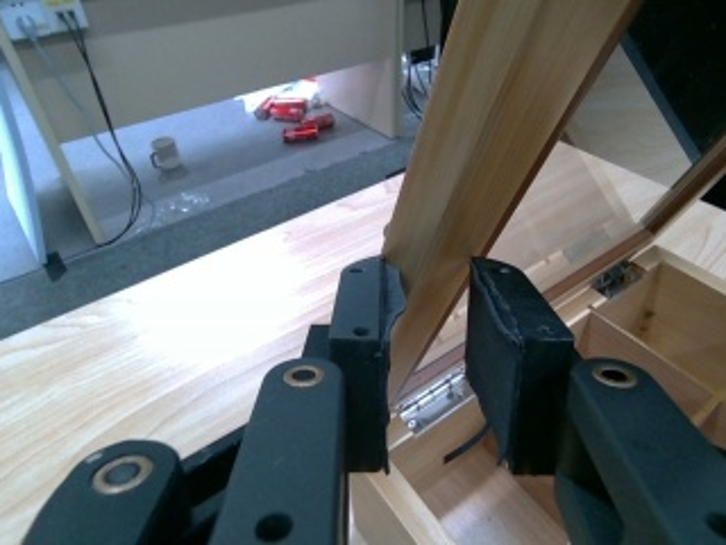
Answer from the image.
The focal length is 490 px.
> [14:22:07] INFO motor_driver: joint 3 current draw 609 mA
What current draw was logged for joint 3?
609 mA
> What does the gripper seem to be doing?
Opening or closing a wooden box's lid
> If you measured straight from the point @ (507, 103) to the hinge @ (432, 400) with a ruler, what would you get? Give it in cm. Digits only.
16.7
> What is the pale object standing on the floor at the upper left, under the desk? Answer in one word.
Mug
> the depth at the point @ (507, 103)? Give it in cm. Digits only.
7.8
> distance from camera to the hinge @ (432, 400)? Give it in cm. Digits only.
22.1
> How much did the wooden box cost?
I can't tell the price of the wooden box from the photo.
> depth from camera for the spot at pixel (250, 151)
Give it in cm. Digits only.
201.9
